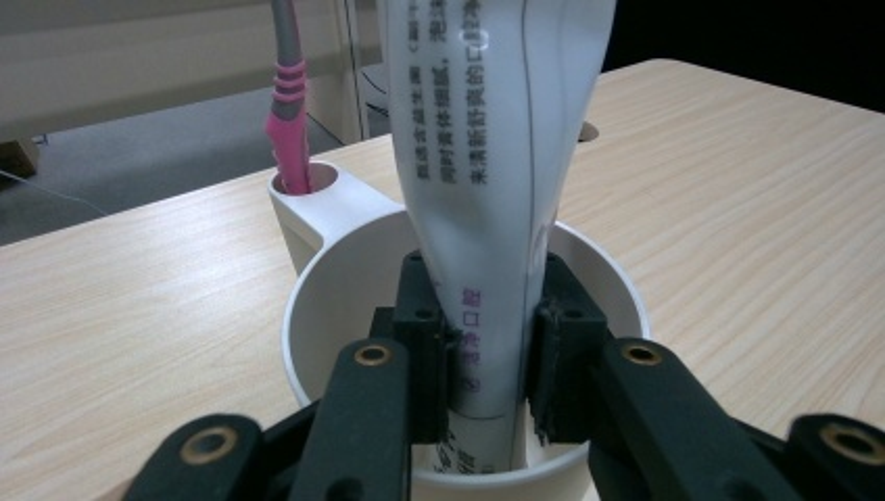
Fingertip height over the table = 9.0 centimetres
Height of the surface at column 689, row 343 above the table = 0.0 centimetres
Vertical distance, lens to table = 16.8 centimetres
